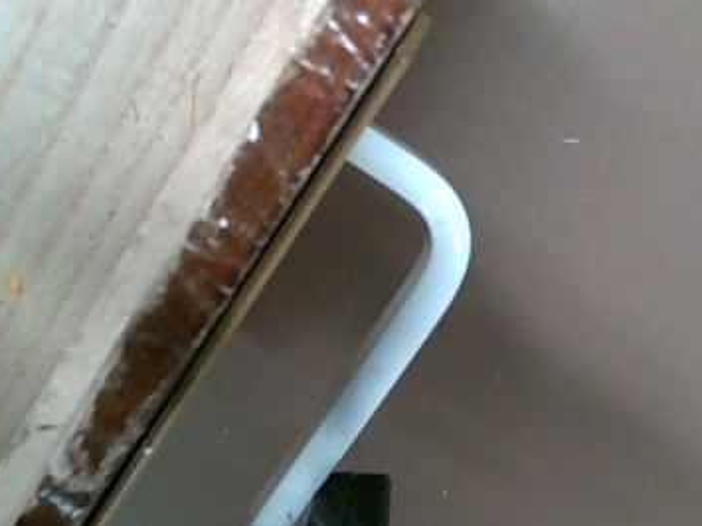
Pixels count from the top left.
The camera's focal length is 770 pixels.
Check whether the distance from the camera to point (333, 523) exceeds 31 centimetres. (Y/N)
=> N
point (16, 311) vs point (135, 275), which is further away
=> point (16, 311)
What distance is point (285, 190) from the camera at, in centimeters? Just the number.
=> 11.4
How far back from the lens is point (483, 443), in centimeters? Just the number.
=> 31.4
